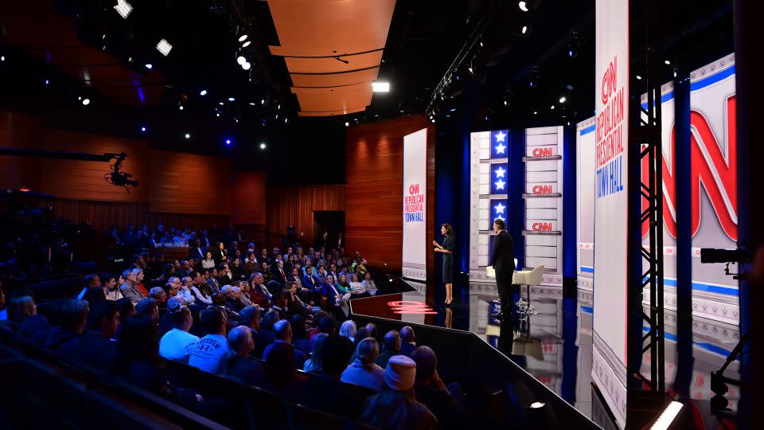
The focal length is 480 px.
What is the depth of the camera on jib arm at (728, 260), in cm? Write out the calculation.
Edge pixels: (700, 260), (751, 261)
Actual size ≈ 36.2 cm
Size in pixels = √((751 − 700)² + (261 − 260)²) = 51 px
Depth = focal length × actual size ÷ size in pixels = 480 × 36.2 ÷ 51 = 340.7 cm
